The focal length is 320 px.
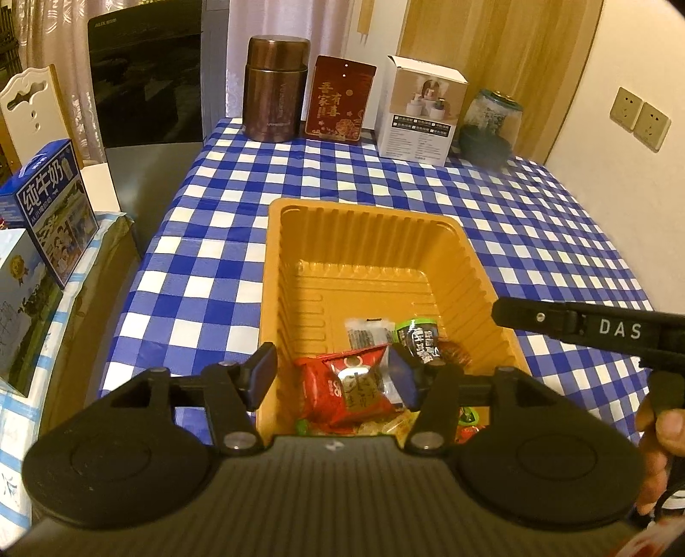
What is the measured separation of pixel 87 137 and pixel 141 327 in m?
1.747

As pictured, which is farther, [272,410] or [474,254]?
[474,254]

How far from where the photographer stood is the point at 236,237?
36.4 cm

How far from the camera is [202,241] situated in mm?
351

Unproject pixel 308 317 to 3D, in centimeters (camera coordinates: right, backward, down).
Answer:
(-2.4, -30.5, 4.4)

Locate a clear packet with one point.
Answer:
[368, 332]

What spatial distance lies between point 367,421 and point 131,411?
0.646 ft

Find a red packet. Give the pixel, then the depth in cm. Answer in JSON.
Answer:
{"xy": [347, 394], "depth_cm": 20.7}

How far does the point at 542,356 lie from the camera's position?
1.007 ft

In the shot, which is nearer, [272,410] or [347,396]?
[272,410]

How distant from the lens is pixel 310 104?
52.6cm

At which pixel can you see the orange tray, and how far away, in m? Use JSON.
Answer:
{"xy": [274, 274], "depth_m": 0.249}

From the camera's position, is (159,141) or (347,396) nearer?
(347,396)

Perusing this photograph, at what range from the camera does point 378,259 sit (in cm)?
36.3

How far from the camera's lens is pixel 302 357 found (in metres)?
0.275

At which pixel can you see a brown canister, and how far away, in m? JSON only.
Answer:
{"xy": [276, 88], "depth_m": 0.482}

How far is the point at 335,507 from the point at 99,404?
0.064 meters

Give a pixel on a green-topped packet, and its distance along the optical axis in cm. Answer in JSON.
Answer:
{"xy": [418, 339], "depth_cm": 28.4}

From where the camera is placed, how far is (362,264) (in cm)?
36.5

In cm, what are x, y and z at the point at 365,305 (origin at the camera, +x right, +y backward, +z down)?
(3.3, -32.8, 3.6)

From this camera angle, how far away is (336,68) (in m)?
0.474

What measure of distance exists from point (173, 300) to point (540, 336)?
418 mm
